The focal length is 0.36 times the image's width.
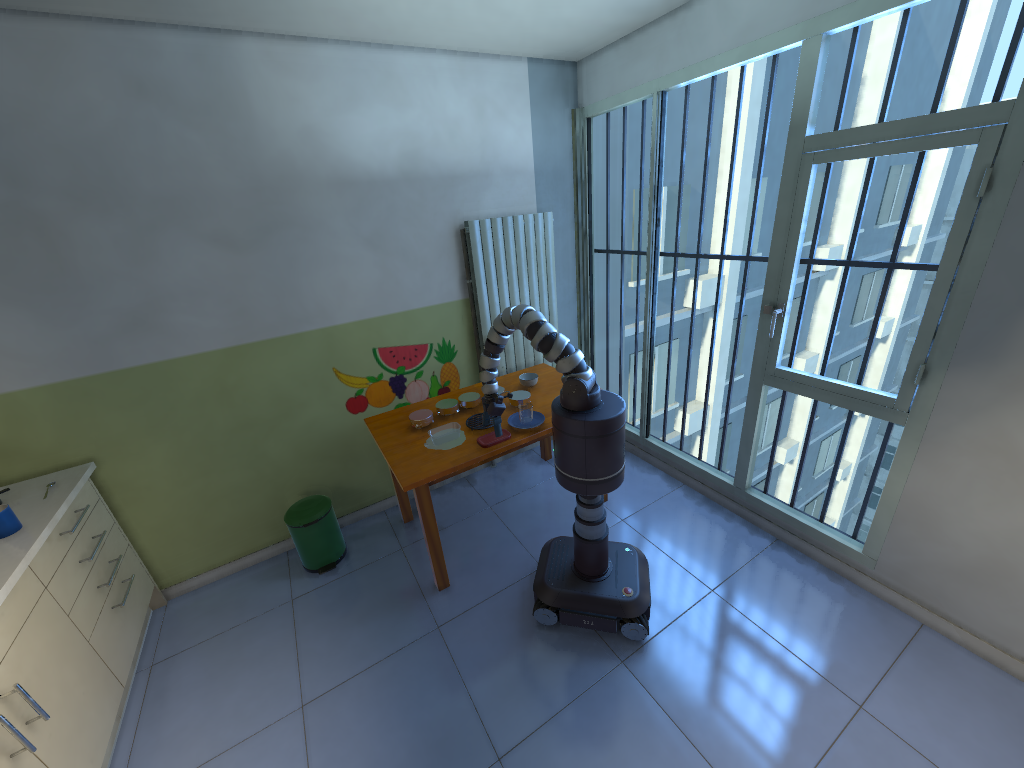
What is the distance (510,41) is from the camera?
2.100 m

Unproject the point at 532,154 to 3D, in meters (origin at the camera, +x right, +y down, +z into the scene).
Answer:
(0.129, -1.449, 2.538)

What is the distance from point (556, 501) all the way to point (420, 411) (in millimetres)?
1104

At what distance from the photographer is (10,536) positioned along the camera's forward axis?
142.1cm

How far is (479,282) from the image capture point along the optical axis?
2.512 metres

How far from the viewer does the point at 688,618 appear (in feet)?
6.091

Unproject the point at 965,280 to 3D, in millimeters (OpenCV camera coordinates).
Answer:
(1533, -350, 1359)

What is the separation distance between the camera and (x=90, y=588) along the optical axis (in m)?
1.643

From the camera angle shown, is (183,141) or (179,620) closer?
(183,141)

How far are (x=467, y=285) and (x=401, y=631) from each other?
6.340 ft

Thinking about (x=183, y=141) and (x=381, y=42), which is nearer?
(x=183, y=141)

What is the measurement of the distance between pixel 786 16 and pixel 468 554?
286.1 centimetres

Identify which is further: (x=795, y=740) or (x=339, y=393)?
(x=339, y=393)

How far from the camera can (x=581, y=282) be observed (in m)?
3.015

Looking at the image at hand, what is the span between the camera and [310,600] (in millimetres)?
2140

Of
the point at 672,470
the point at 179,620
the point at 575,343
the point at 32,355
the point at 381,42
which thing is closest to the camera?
the point at 32,355

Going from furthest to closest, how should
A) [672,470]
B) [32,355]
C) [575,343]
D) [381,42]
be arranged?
[575,343]
[672,470]
[381,42]
[32,355]

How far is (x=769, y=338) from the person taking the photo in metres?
1.969

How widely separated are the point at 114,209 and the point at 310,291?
78.1cm

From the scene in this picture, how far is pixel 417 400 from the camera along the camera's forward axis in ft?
8.667

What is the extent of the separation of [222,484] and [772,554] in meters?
2.987

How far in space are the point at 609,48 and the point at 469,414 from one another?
7.302 ft

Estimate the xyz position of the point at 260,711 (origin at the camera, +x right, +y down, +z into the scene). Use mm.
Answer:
(-1042, 1356, 1665)
